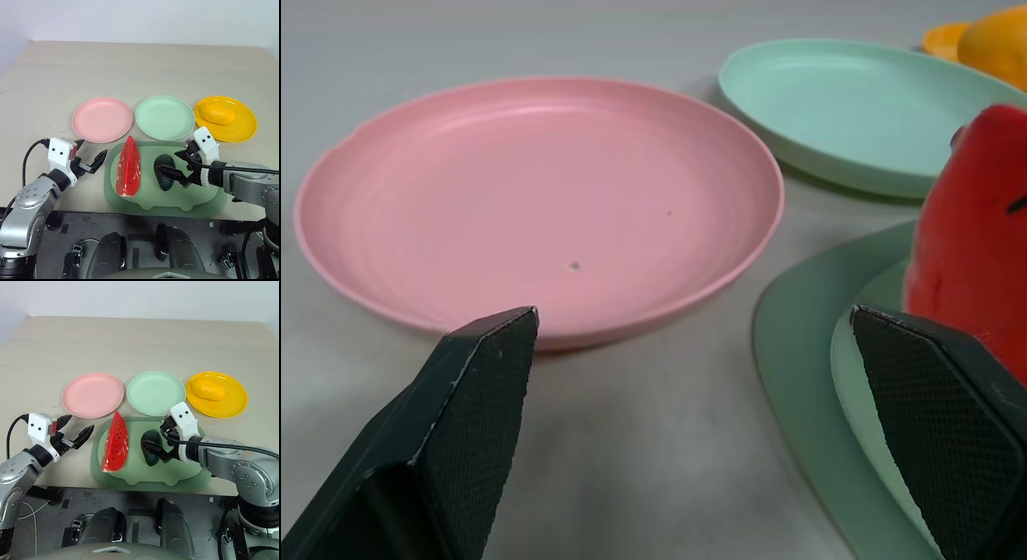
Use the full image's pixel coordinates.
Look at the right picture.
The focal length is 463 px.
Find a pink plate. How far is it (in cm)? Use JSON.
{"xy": [539, 199], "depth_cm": 22.1}
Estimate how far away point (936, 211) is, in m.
0.136
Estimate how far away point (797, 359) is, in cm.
16.0
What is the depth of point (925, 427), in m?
0.075
